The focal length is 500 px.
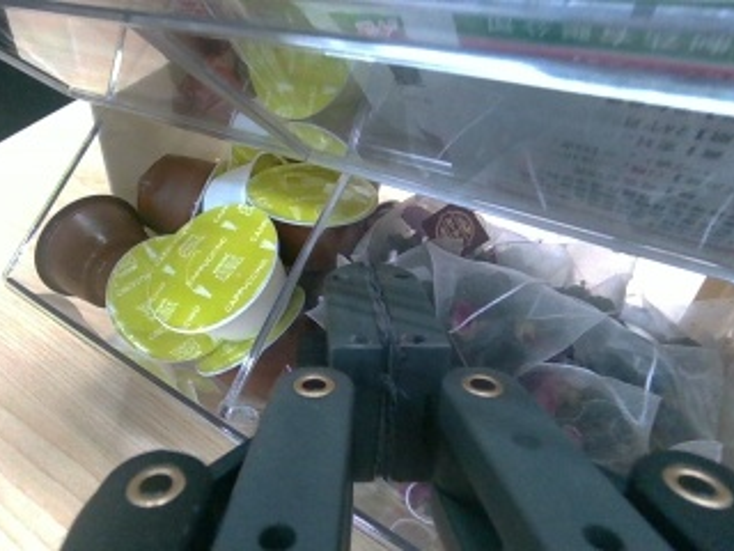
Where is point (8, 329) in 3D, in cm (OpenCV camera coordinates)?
(-21.8, 3.3, 28.4)

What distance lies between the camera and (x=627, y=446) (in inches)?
5.56

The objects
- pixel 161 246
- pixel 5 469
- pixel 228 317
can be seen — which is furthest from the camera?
pixel 5 469

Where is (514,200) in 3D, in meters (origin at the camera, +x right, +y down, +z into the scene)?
(0.035, -0.018, 0.122)

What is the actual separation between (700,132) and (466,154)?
0.150ft

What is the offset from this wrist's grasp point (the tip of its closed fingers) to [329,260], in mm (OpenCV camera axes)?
(-14, -12, 75)

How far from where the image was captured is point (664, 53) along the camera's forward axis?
6.8 centimetres

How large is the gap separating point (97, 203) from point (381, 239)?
0.428ft

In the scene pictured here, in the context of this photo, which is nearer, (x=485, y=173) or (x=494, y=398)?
(x=494, y=398)

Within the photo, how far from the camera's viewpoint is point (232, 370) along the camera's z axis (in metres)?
0.178

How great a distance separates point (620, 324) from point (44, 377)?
275mm

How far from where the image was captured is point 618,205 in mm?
105

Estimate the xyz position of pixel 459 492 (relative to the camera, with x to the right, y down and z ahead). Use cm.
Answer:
(1.2, 2.9, 6.8)

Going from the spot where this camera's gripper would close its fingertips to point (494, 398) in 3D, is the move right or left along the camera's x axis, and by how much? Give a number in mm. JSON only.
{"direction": "right", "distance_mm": 18}

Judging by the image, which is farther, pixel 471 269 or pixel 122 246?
pixel 122 246

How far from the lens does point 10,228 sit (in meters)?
0.356

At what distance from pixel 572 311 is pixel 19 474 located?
0.248 m

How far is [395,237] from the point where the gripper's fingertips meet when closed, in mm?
82

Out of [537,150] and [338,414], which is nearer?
[338,414]

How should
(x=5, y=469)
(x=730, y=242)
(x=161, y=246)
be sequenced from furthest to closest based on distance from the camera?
(x=5, y=469), (x=161, y=246), (x=730, y=242)

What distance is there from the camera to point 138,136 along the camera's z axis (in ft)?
0.745

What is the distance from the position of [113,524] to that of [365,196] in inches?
6.50

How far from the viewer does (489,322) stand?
6.56 inches

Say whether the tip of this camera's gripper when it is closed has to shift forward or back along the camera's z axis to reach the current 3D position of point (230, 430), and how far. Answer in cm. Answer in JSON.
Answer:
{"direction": "forward", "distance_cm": 3.0}

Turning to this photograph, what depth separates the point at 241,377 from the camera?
166 mm

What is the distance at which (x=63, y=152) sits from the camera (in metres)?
0.432

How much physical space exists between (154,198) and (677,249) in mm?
202
